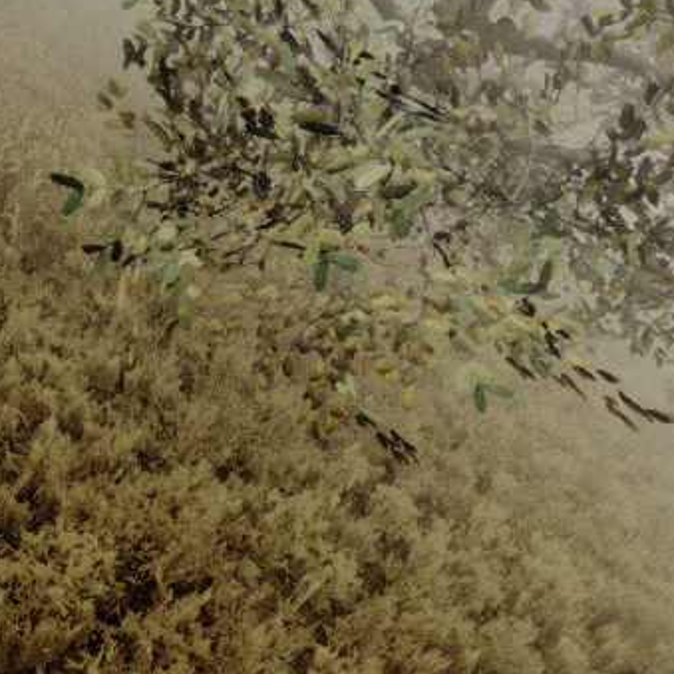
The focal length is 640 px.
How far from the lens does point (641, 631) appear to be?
18.8 ft

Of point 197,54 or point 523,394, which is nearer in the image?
point 197,54

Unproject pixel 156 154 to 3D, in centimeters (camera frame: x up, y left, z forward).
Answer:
(279, 290, 1024)

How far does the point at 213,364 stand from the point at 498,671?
3400 mm

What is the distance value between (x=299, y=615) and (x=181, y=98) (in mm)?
3940

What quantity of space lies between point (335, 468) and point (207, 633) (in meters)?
2.35

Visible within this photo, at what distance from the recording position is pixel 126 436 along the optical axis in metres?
4.35

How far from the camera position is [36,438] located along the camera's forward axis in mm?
4203

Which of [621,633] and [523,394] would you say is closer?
[621,633]

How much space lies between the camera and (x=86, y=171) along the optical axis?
3.60m

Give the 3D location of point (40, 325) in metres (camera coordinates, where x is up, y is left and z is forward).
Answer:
(0.07, 2.34, 4.83)

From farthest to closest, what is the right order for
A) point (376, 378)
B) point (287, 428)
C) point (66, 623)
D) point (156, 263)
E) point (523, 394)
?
point (523, 394)
point (376, 378)
point (287, 428)
point (156, 263)
point (66, 623)

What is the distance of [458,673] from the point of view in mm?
4419

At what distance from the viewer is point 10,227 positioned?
230 inches

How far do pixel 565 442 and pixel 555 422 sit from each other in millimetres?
302

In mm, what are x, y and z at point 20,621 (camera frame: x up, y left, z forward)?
(-1502, 1671, 3028)

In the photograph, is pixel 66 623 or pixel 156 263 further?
pixel 156 263

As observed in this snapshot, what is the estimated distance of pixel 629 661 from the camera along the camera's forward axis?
556 centimetres

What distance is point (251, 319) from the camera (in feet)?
23.0

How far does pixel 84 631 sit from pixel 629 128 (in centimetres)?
430

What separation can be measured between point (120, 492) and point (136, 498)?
138 millimetres

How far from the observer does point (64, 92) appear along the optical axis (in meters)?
10.3

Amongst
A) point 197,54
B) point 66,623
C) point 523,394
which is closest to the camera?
point 66,623
